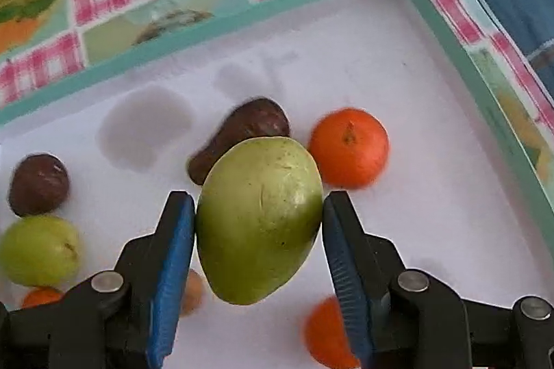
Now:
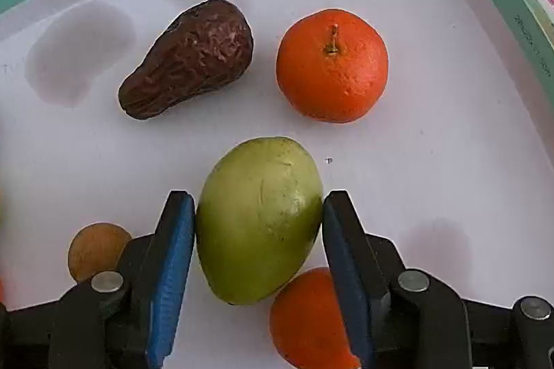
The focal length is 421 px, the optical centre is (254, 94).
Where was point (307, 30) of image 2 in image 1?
[331, 125]
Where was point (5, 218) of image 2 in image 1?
[88, 263]
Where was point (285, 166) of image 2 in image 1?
moved
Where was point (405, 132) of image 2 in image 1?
[401, 195]
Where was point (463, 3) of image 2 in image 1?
[448, 93]
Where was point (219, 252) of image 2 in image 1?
on the gripper
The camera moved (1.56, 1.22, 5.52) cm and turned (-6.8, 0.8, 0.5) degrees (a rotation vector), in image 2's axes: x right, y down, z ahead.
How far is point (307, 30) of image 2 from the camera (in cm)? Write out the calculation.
In image 1: (331, 125)
Lens distortion: small
Without the rotation = (331, 125) rotated by (6.8, -0.8, -0.5) degrees = (325, 74)
Parallax in y = 74 - 30 = 44 px
Pixels from centre = 74 - 94 = -20 px
Depth = (focal length · move down - pixels from centre · move ahead) / parallax = (421 · 1.22 - (-20) · 5.52) / 44 = (513.62 - (-110.4)) / 44 = 624.02 / 44 = 14.2 cm
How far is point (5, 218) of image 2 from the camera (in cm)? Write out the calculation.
In image 1: (88, 263)
Lens distortion: too large to triangulate
Depth ≈ 16.0 cm
